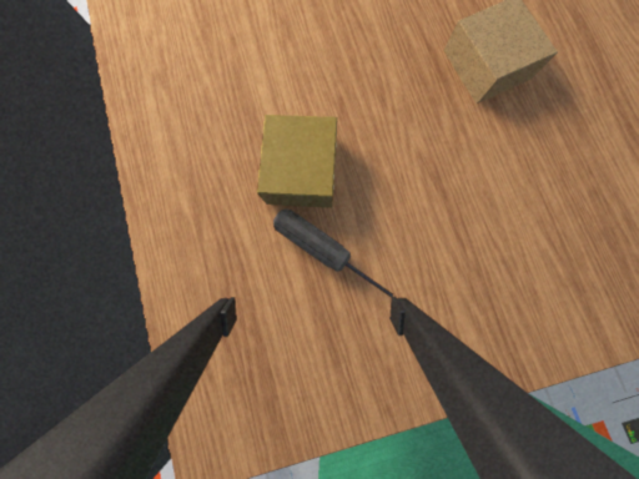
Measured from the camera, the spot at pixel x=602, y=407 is 849 millimetres away.
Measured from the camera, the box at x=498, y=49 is 228 millimetres away.
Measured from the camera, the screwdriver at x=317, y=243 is 220 millimetres away.
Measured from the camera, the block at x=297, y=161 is 218 millimetres away.
